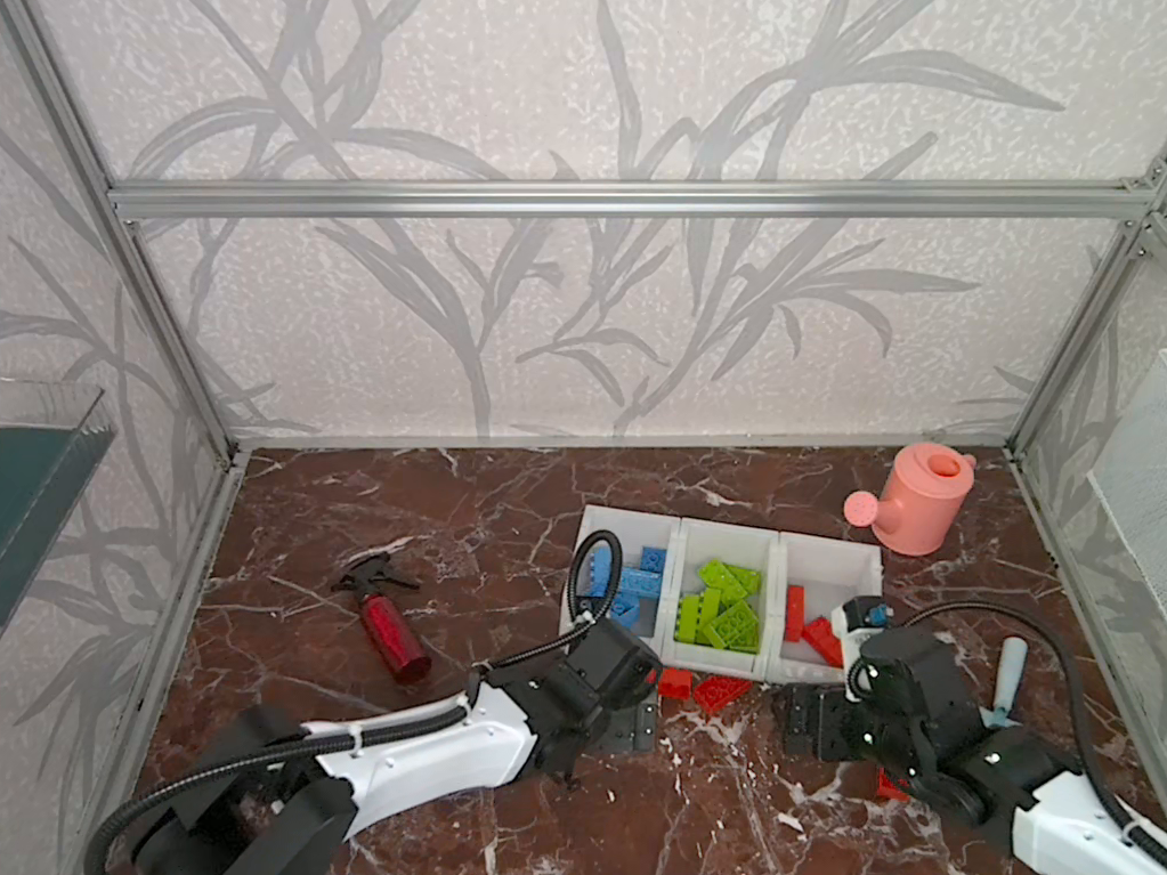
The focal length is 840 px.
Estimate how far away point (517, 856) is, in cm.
86.2
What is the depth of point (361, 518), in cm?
114.8
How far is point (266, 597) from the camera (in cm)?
106.9
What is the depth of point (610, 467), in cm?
120.8
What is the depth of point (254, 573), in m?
1.09
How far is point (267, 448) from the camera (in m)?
1.25
